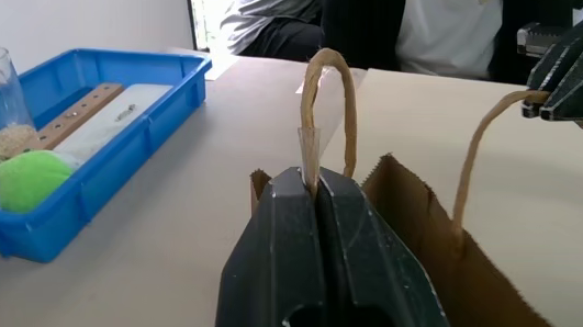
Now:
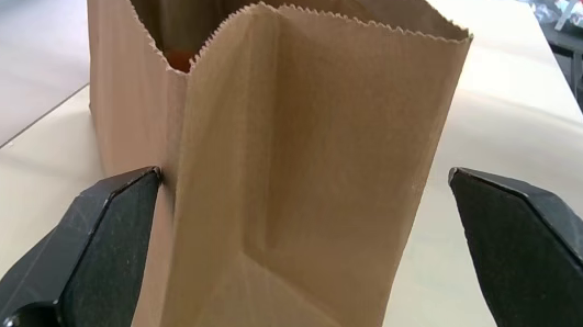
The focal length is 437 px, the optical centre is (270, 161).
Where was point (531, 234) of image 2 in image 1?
on the gripper
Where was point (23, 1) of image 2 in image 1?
[147, 192]
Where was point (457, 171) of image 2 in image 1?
on the gripper
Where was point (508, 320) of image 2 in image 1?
on the gripper
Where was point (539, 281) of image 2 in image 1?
on the gripper
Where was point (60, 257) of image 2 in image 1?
on the gripper
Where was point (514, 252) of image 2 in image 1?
on the gripper
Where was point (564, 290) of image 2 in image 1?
on the gripper
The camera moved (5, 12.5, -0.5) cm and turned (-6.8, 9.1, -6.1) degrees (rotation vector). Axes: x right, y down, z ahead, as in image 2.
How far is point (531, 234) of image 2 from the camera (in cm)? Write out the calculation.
Match in image 1: it moves with the camera, so can't triangulate
Estimated depth ≈ 7.4 cm
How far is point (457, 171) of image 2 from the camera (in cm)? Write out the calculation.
Match in image 1: it moves with the camera, so can't triangulate
Estimated depth ≈ 10.5 cm
